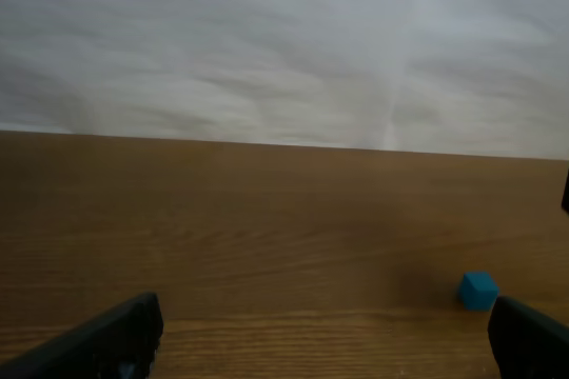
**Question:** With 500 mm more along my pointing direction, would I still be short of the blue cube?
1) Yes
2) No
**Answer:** 2)

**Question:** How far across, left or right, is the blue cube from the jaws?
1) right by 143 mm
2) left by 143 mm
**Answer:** 1)

